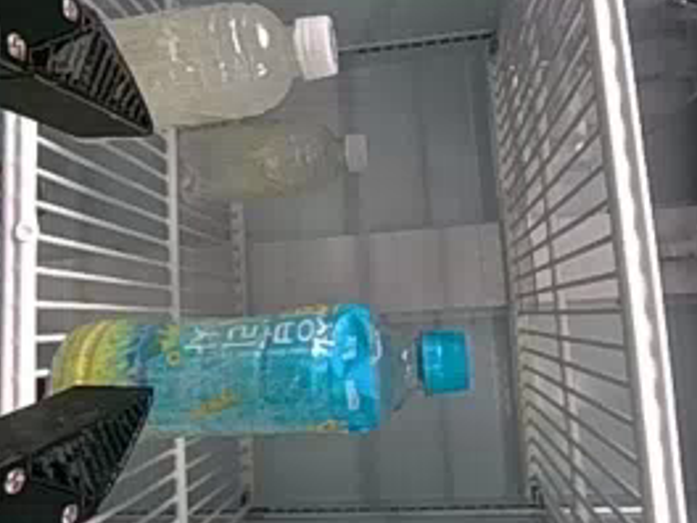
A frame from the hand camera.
(1) Tell me the depth offset from the spot at pixel <101, 101> to the spot at pixel <497, 421>.
Solution: I'd say 41.4 centimetres.
(2) how far is it the spot at pixel <471, 72> to the spot at pixel <663, 402>
Solution: ~46.0 centimetres
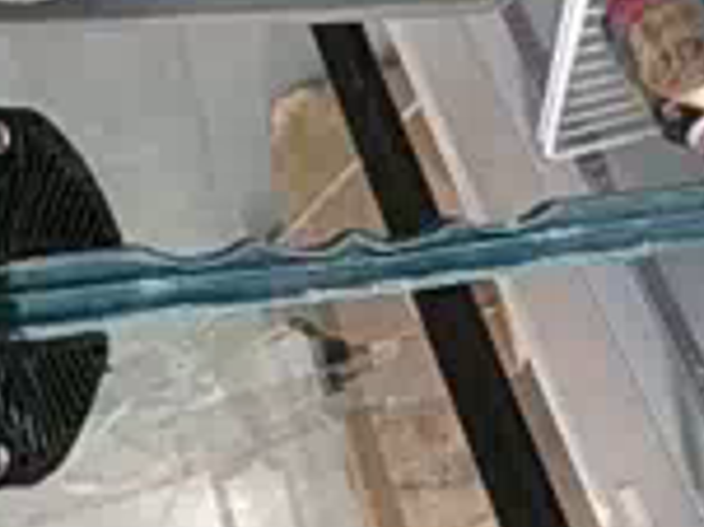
(3) Tell me the depth offset from the spot at pixel <697, 342> to the spot at pixel <72, 487>.
Solution: I'd say 16.4 centimetres.
(4) how far is it the spot at pixel <659, 11> to the spot at pixel <72, 487>
Solution: ~59.5 centimetres
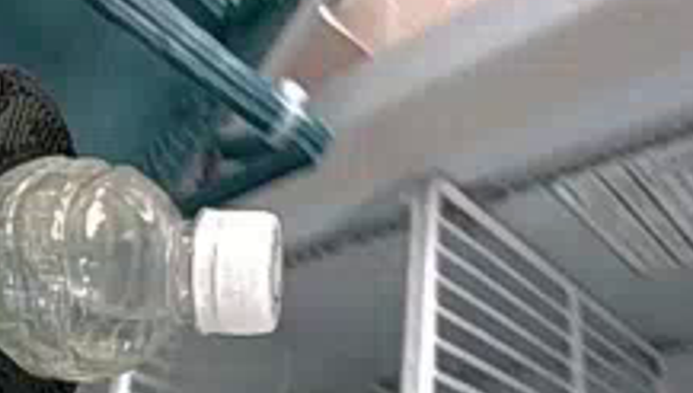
(5) Tell me the depth offset from the spot at pixel <630, 7> to the spot at pixel <394, 314>.
Solution: I'd say 28.1 centimetres.
(6) how far is it the spot at pixel <330, 365> to the spot at pixel <630, 142>
Solution: ~42.3 centimetres
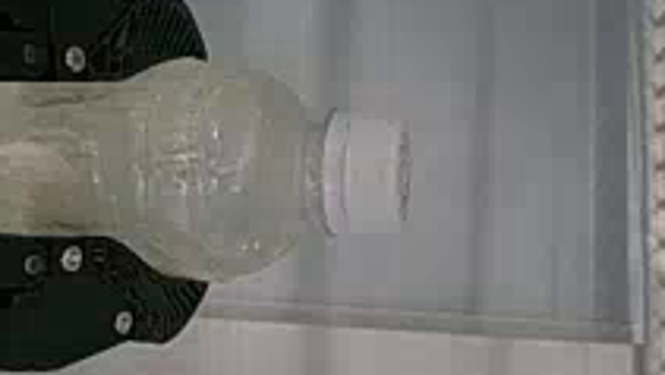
(7) Tell me the depth offset from the spot at pixel <143, 45> to the spot at pixel <521, 67>.
Solution: I'd say 16.7 centimetres.
(8) how far is it the spot at pixel <449, 335> to the spot at pixel <420, 193>
Solution: ~6.9 centimetres
